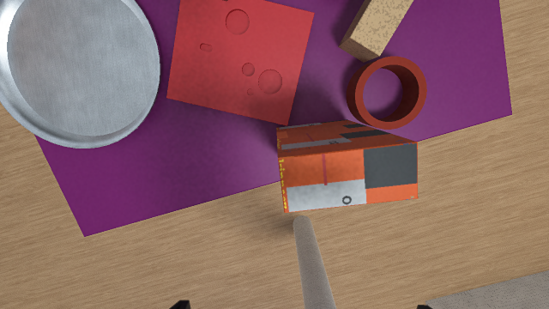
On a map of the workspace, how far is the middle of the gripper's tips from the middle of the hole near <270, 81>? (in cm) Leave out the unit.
11.8
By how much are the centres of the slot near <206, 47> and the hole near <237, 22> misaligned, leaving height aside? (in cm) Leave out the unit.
5.4
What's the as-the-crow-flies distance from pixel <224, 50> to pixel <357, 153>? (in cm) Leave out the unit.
24.6
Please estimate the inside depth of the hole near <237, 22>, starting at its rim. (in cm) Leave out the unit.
0.6
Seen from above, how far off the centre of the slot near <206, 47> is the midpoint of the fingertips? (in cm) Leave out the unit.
19.2
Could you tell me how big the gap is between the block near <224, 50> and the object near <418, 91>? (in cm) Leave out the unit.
7.7
